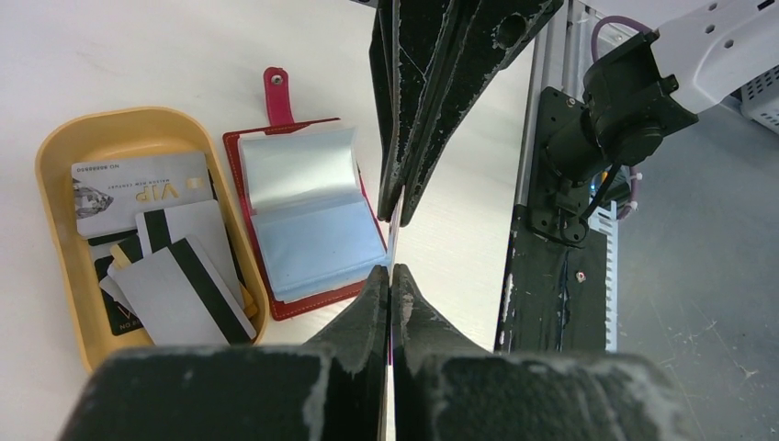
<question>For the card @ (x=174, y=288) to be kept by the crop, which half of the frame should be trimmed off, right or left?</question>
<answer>right</answer>
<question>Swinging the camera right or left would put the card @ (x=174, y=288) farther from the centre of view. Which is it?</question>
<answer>right</answer>
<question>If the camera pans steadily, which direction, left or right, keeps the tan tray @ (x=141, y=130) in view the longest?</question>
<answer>left</answer>
